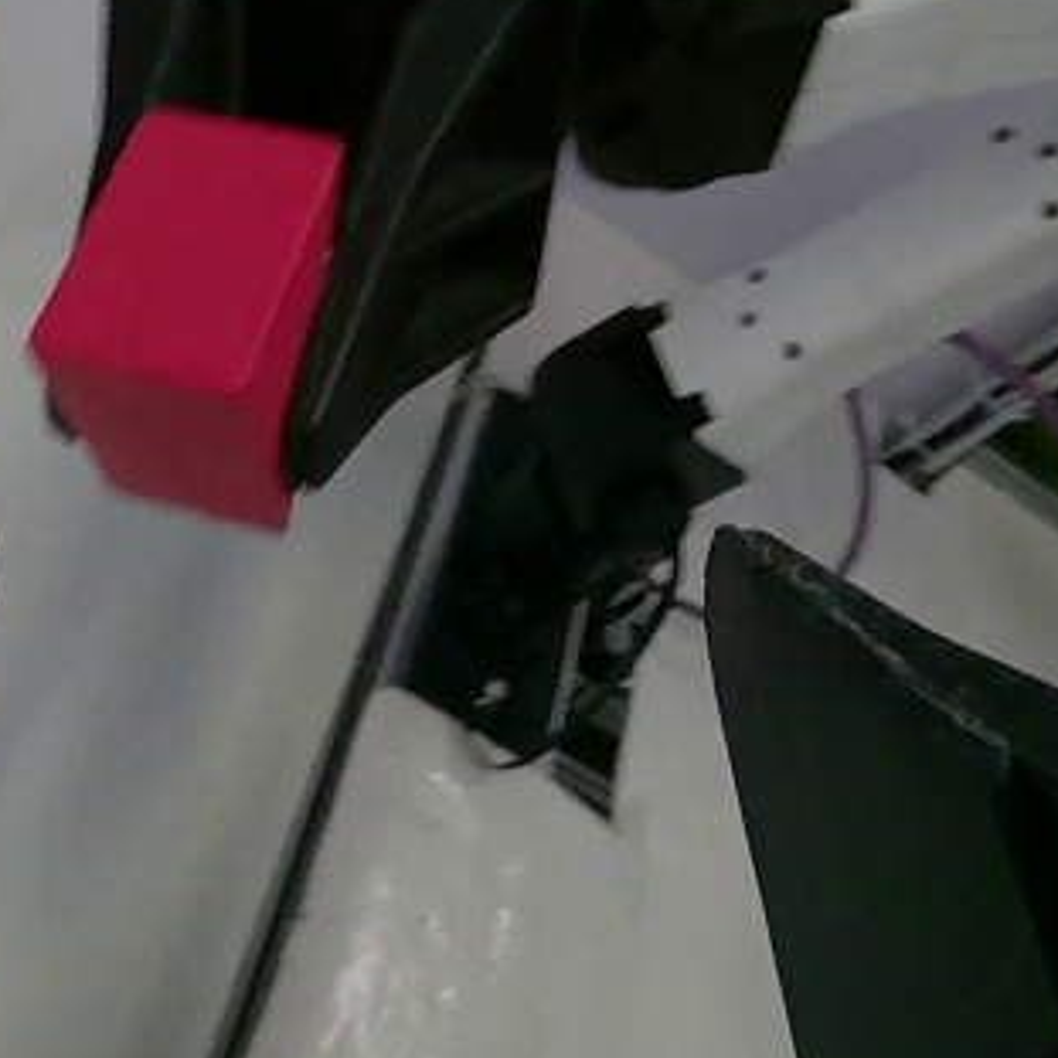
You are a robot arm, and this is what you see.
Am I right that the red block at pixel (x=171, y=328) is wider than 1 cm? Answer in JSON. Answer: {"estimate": true}
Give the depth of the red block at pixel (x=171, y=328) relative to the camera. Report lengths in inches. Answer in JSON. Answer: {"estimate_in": 6.6}
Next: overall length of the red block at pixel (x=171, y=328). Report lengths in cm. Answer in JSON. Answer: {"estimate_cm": 5.5}
